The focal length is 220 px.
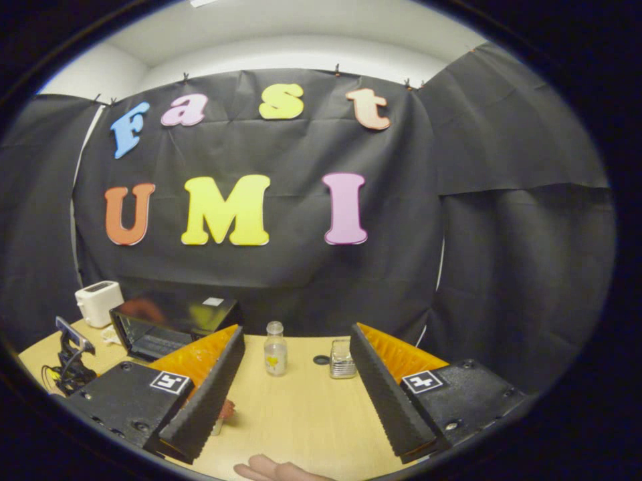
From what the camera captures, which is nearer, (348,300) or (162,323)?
(162,323)

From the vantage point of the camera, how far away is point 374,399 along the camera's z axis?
0.08 meters

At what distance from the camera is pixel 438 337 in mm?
702

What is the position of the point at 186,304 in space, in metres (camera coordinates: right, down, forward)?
(-0.375, 0.208, 0.490)

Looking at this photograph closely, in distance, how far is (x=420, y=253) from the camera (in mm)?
807

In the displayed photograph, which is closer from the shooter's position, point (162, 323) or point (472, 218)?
point (162, 323)

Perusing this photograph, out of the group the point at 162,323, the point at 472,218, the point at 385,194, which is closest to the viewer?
the point at 162,323

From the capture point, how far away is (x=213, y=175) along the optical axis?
698 millimetres

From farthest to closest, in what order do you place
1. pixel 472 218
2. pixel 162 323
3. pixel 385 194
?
pixel 385 194, pixel 472 218, pixel 162 323

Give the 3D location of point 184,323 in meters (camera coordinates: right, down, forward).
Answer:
(-0.312, 0.222, 0.387)

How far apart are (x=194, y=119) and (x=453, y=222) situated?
1.16 m

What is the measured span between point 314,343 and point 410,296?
0.45 m

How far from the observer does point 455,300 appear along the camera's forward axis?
2.208 feet

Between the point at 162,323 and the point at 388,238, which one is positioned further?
the point at 388,238

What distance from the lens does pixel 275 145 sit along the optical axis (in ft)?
2.38

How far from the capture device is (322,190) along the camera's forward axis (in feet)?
2.49

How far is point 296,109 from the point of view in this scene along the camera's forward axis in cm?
72.6

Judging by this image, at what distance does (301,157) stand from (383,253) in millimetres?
510

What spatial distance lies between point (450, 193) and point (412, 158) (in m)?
0.23

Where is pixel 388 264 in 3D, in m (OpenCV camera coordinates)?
(0.263, 0.105, 0.799)

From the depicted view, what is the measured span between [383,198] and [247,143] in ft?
1.88

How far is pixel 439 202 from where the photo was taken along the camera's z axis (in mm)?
813

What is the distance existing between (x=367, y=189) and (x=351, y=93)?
541 millimetres
